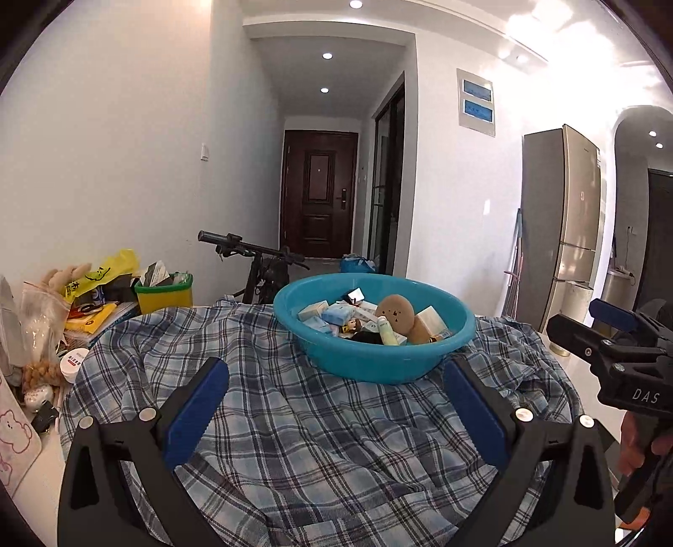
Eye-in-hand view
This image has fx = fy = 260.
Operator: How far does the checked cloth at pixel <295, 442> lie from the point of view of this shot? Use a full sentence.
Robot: The camera is separated from the checked cloth at pixel <295, 442> by 23.6 centimeters.
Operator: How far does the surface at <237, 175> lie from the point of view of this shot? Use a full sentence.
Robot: The camera is separated from the surface at <237, 175> by 180.1 centimeters.
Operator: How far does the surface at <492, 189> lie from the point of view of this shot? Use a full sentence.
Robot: The camera is separated from the surface at <492, 189> by 155.4 centimeters.
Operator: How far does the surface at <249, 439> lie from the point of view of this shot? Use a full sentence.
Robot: The camera is separated from the surface at <249, 439> by 23.7 centimeters.
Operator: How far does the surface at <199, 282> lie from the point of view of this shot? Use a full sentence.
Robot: The camera is separated from the surface at <199, 282> by 132.5 centimeters.
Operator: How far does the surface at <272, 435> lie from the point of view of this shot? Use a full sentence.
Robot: The camera is separated from the surface at <272, 435> by 25.0 centimeters.
